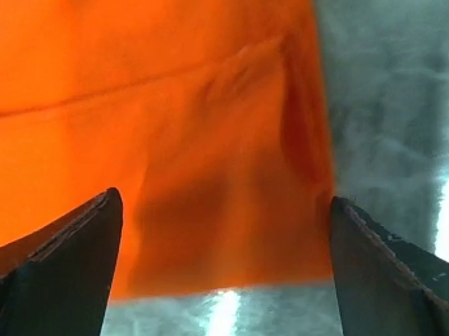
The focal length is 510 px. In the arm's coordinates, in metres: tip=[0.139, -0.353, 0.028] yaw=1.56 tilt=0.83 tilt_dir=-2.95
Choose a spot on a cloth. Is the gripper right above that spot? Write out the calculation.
Cloth: pixel (71, 13)
Where the gripper would land: (233, 200)
Offset right in the picture ~ -0.056 m
Offset up in the picture ~ 0.060 m
Picture right, in the arm's axes = (cos(yaw), sin(yaw)) = (cos(1.56), sin(1.56)) = (0.011, 1.000)
Picture up, in the arm's axes = (-sin(yaw), cos(yaw)) = (-1.000, 0.011)
Move = offset right * picture right + offset up * picture up = -0.056 * (0.011, 1.000) + 0.060 * (-1.000, 0.011) = (-0.061, -0.055) m
New position = tip + move = (0.139, -0.353) + (-0.061, -0.055) = (0.078, -0.408) m
Length of the move = sqrt((-0.061)**2 + (-0.055)**2) = 0.082 m
Lined up (within 0.02 m)? 0.082 >= 0.02, so no
